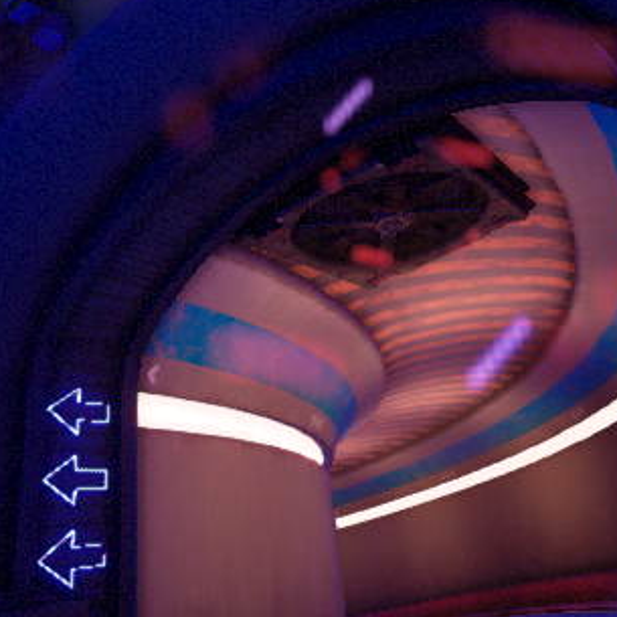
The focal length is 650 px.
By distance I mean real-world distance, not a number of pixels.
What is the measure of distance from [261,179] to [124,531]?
787cm

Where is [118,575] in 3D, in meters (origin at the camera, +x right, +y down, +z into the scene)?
(-3.61, 5.16, 14.71)

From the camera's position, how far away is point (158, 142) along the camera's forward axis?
44.5 feet

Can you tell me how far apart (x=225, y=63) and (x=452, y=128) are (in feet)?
17.0

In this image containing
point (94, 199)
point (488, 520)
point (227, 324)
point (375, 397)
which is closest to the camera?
point (94, 199)

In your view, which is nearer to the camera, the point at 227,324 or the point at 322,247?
the point at 322,247

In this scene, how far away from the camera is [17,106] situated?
39.3 feet

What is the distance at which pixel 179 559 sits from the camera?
56.0 ft

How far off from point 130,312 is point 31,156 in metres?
4.53

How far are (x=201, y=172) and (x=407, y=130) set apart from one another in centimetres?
442

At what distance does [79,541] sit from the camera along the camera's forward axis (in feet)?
47.8

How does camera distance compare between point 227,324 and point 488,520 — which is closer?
point 227,324

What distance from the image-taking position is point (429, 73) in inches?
439

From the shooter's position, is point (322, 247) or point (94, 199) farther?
point (322, 247)

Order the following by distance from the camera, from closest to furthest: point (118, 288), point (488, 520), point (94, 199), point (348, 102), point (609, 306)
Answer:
point (348, 102) < point (94, 199) < point (118, 288) < point (609, 306) < point (488, 520)

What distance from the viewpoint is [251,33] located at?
1116cm

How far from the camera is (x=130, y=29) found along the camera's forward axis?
35.8 feet

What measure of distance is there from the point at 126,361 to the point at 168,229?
335cm

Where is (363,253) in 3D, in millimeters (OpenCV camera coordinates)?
(1632, -1640, 18432)

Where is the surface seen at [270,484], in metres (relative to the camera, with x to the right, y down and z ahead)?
(-0.97, 5.18, 21.25)

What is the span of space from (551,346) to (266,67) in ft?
73.6

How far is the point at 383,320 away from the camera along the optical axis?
2477cm

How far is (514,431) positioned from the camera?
4083 cm
